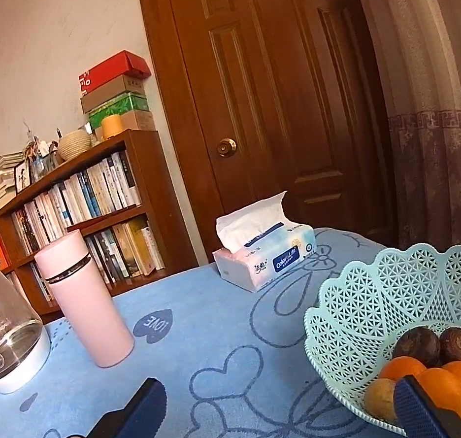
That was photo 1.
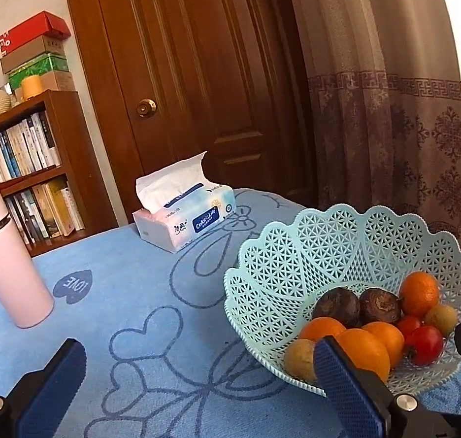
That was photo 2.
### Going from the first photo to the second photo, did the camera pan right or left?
right

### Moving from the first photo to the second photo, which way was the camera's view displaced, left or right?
right

